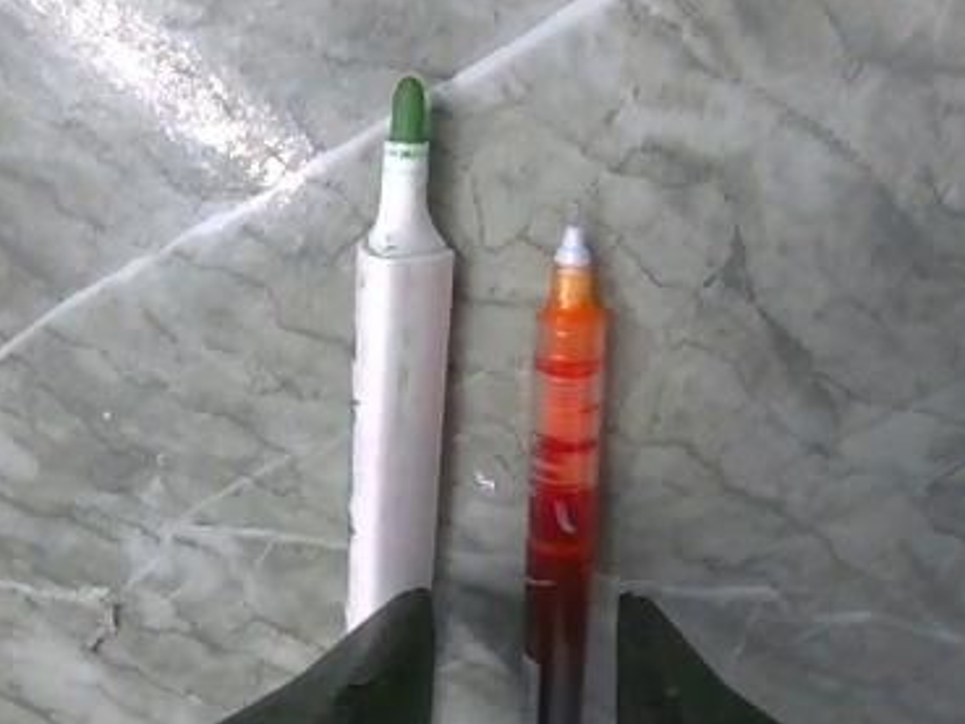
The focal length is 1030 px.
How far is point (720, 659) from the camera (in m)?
0.159
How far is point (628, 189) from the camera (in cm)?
13.1
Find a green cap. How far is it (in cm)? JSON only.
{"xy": [411, 98], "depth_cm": 12.6}
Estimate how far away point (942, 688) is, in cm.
15.7
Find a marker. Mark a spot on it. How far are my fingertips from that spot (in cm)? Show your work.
Where the fingertips would meet: at (518, 619), depth: about 14.9 cm
Marker: at (406, 262), depth: about 12.8 cm
Forward = object depth - fingertip depth = 12.8 - 14.9 = -2.1 cm
Right of the fingertips: about -1.3 cm
Down from the fingertips: about -4.7 cm
Straight-line distance = sqrt(forward^2 + right^2 + down^2) = sqrt((-2.1)^2 + (-1.3)^2 + (-4.7)^2) = 5.3 cm
